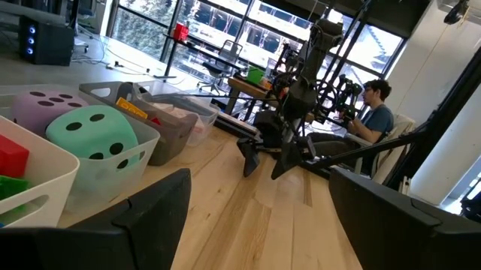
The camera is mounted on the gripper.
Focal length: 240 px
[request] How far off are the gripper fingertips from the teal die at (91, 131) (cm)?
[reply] 25.4 cm away.
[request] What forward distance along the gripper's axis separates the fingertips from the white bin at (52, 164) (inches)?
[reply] 5.0 in.
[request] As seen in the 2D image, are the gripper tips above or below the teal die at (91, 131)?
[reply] In the 2D image, the gripper tips are below the teal die at (91, 131).
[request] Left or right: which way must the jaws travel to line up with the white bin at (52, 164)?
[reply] It's left for the white bin at (52, 164).
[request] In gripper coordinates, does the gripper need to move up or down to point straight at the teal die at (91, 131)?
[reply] For pointing at the teal die at (91, 131), the required vertical shift in the gripper's own frame is down.
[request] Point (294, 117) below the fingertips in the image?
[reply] No.
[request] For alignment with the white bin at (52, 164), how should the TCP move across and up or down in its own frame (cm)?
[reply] It's 20.6 cm left and 5.6 cm down in the gripper's frame.
